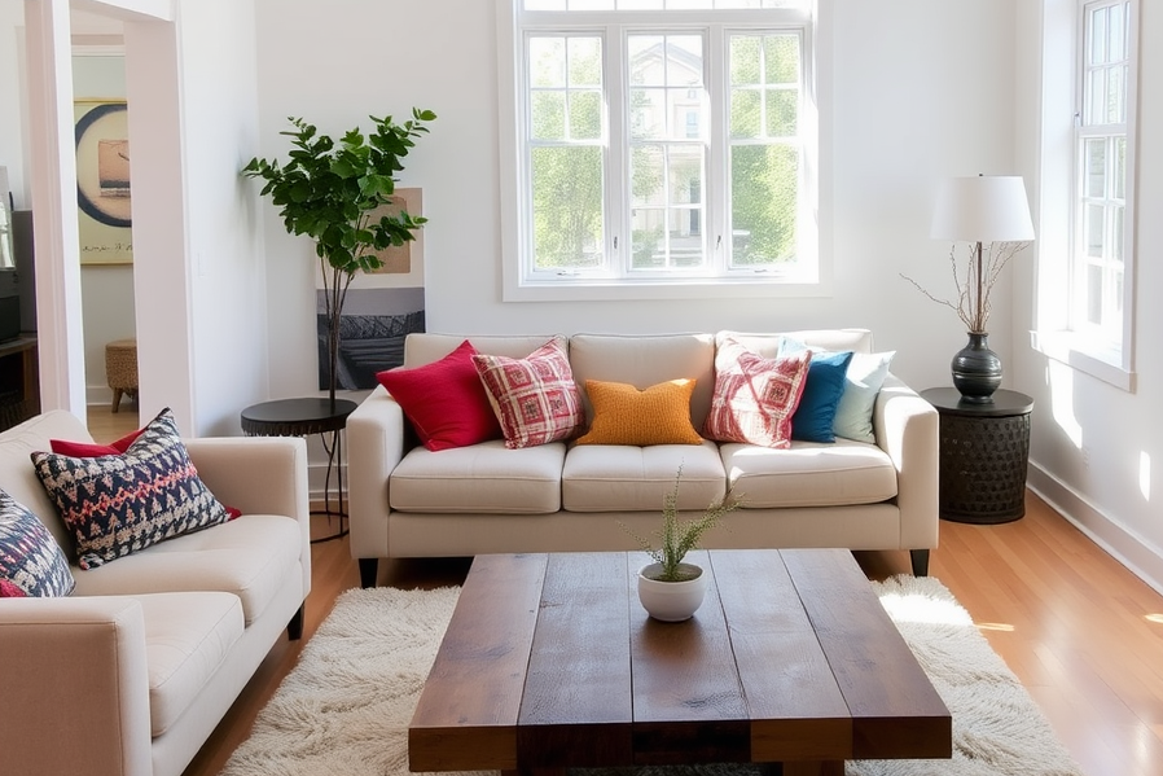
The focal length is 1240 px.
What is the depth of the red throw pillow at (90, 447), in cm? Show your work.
Edge pixels: (50, 446), (141, 435)
Actual size ≈ 25.1 cm
Size in the image = √((141 - 50)² + (446 - 435)²) = 92 px
Depth = focal length × actual size / size in the image = 1240 × 25.1 / 92 = 338.3 cm
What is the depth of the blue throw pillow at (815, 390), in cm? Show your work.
Edge pixels: (806, 343), (806, 442)
Actual size ≈ 36.7 cm
Size in the image = 442 - 343 = 99 px
Depth = focal length × actual size / size in the image = 1240 × 36.7 / 99 = 459.7 cm
